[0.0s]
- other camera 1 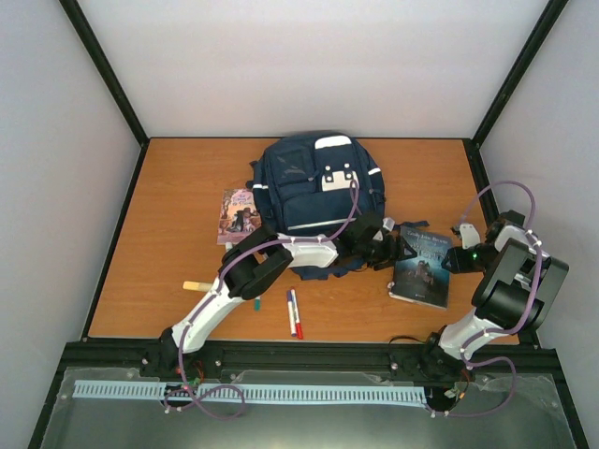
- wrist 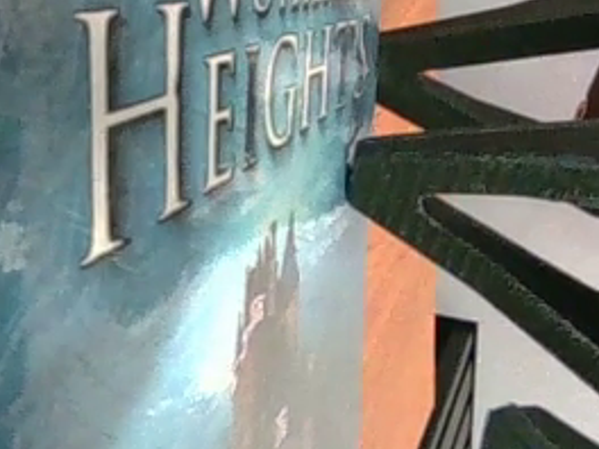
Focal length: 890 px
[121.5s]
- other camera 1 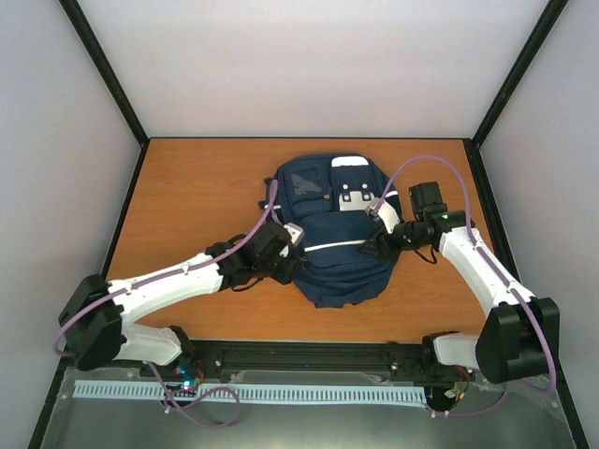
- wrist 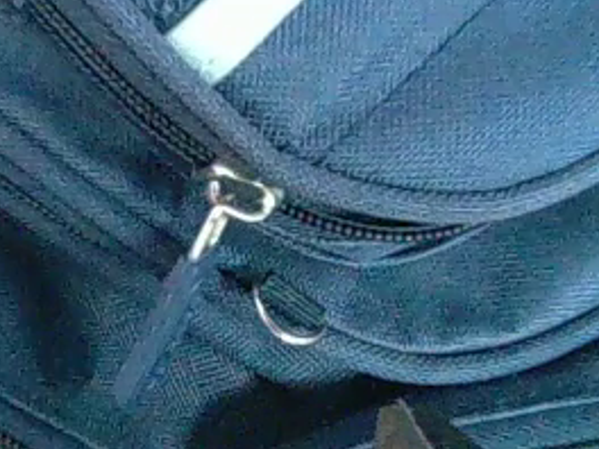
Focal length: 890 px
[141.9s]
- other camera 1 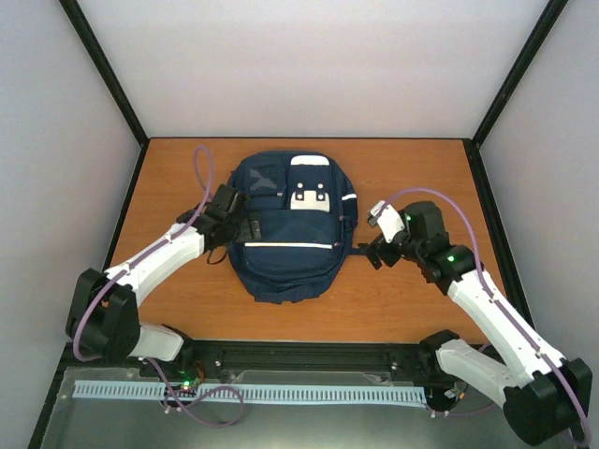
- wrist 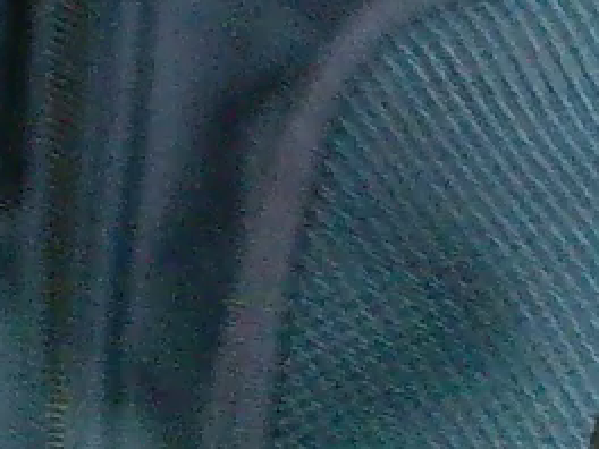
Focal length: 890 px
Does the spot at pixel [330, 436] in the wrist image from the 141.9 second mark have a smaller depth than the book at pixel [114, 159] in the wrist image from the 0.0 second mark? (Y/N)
N

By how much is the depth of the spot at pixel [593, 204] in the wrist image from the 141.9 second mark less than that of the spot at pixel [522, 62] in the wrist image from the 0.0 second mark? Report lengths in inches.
12.8 inches

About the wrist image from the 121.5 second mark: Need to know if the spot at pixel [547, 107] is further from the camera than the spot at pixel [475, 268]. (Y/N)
N

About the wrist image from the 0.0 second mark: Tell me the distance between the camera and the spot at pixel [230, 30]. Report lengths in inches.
approx. 4.5 inches

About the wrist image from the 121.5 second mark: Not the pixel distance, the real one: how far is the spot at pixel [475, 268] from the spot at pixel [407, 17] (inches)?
approx. 2.2 inches

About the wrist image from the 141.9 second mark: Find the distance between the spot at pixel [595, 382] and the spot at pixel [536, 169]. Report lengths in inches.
approx. 1.2 inches

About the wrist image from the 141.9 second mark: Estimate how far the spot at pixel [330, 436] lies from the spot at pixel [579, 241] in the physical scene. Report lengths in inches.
approx. 1.6 inches

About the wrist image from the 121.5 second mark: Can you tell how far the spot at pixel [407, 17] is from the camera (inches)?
approx. 4.8 inches

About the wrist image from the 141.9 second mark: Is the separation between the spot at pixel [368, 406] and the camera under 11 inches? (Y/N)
Y

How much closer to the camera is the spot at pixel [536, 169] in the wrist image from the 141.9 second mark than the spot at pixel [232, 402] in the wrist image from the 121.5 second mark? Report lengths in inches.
1.5 inches

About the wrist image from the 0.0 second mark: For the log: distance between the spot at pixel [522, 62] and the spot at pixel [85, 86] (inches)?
approx. 15.6 inches

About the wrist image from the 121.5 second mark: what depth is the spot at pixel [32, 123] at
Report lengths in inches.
approx. 5.3 inches

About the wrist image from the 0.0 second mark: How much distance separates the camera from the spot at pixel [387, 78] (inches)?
approx. 8.8 inches

